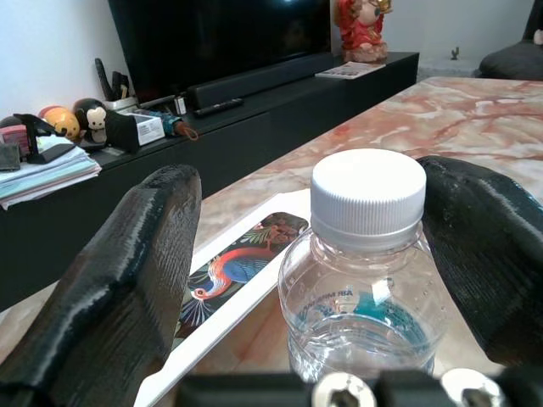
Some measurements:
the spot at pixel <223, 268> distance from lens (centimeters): 21
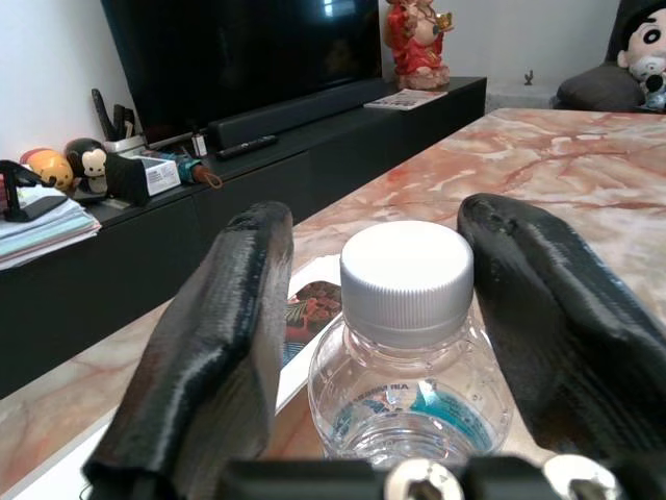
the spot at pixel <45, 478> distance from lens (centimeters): 17
